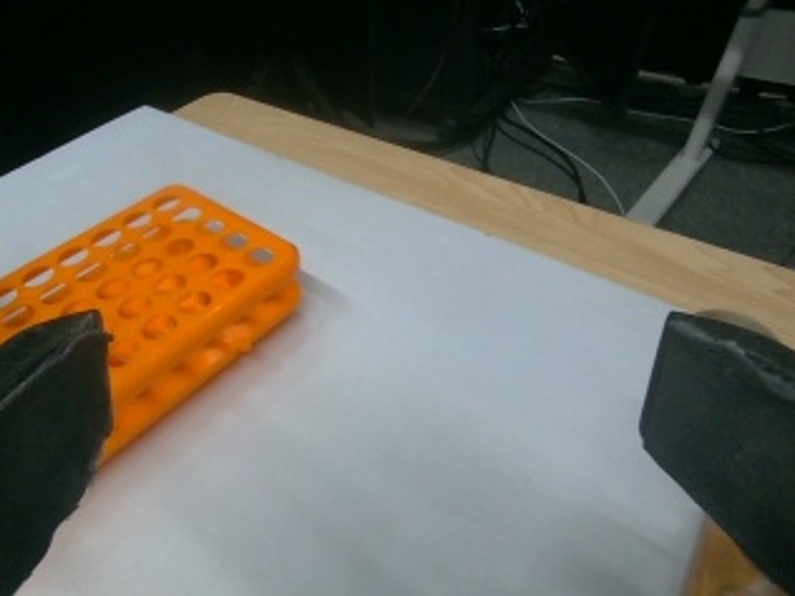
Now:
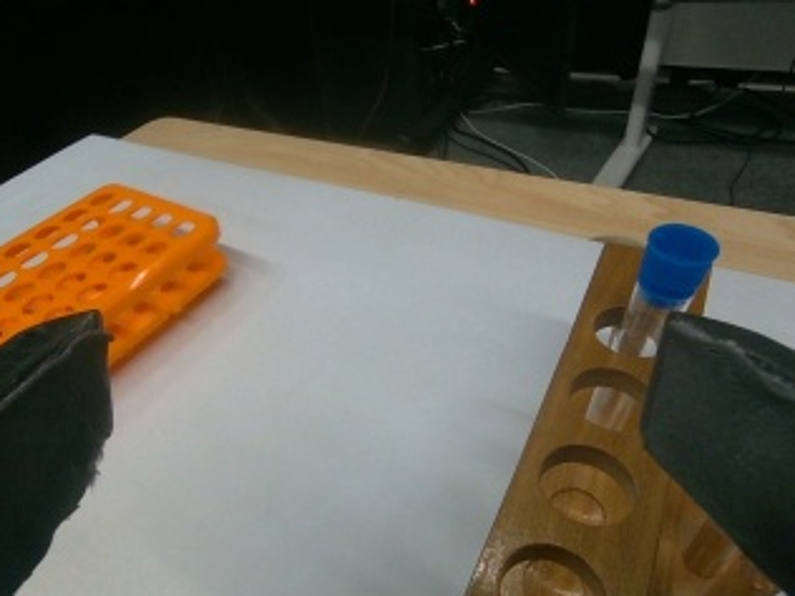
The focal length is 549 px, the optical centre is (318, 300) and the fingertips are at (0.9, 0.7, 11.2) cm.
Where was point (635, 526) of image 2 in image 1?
out of view
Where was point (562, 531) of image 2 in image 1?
out of view
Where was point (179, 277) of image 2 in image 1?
[254, 311]
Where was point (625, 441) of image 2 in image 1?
out of view
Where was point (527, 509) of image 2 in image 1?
out of view
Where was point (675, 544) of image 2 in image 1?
out of view
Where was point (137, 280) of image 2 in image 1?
[211, 314]
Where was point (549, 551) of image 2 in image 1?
out of view
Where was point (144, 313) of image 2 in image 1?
[213, 349]
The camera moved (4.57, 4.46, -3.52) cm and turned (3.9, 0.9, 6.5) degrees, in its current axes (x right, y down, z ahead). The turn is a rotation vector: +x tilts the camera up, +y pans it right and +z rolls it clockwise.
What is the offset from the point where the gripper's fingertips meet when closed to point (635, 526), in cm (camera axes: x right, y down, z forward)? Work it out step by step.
Same point in image 1: out of view, so can't triangulate
Depth by eye ~ 12.8 cm
Right of the camera = (x - centre x) * depth / focal length = (635 - 318) * 12.8 / 549 = 7.4 cm
Down from the camera = (y - centre y) * depth / focal length = (526 - 300) * 12.8 / 549 = 5.3 cm
Offset = (right, down, depth) - fingertips = (7.4, 5.3, 12.8) - (0.9, 0.7, 11.2) = (6.5, 4.6, 1.6) cm
If I closed now, would that point be between the fingertips? no
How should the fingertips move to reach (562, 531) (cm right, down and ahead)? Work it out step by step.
Same point in image 1: out of view, so can't triangulate
Depth by eye ~ 13.0 cm
Right of the camera = (x - centre x) * depth / focal length = (562 - 318) * 13.0 / 549 = 5.8 cm
Down from the camera = (y - centre y) * depth / focal length = (531 - 300) * 13.0 / 549 = 5.5 cm
Offset = (right, down, depth) - fingertips = (5.8, 5.5, 13.0) - (0.9, 0.7, 11.2) = (4.9, 4.8, 1.8) cm
If I closed now, would that point be between the fingertips? no
